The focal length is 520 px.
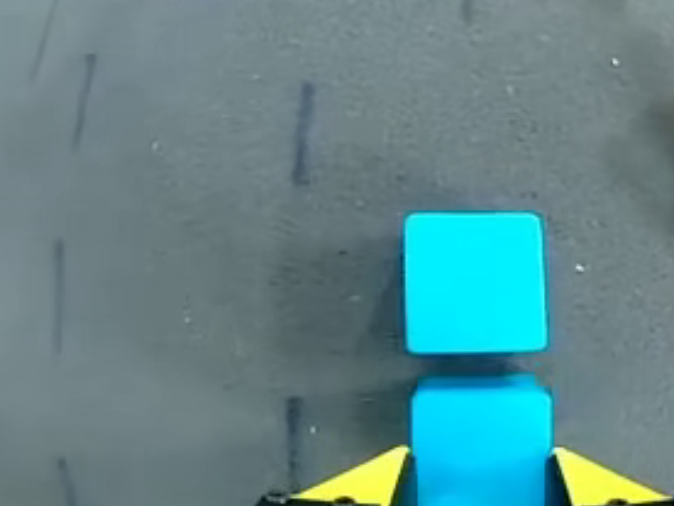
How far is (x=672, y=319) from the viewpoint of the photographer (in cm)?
12.4

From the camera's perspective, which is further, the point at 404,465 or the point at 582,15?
the point at 582,15

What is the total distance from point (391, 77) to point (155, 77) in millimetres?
79

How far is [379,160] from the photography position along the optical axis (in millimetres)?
142

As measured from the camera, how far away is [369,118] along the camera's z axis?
14.4cm

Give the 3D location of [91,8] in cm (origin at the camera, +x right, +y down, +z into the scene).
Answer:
(-10.2, -9.1, 16.9)

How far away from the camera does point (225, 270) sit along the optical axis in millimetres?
146

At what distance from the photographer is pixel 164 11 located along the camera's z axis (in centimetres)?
16.2

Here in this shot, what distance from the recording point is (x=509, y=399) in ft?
0.321

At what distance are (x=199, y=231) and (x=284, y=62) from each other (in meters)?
0.056

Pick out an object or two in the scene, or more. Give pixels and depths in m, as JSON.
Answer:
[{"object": "blue cube", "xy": [482, 446], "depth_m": 0.097}]

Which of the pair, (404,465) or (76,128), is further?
(76,128)

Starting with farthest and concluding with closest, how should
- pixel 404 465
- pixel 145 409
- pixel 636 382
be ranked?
1. pixel 145 409
2. pixel 636 382
3. pixel 404 465

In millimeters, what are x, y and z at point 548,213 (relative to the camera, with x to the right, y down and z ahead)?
(58, -11, 133)

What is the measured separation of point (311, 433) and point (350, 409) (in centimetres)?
1.3

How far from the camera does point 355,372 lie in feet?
0.447

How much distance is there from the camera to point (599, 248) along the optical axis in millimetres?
130

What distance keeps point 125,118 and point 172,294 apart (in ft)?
0.198
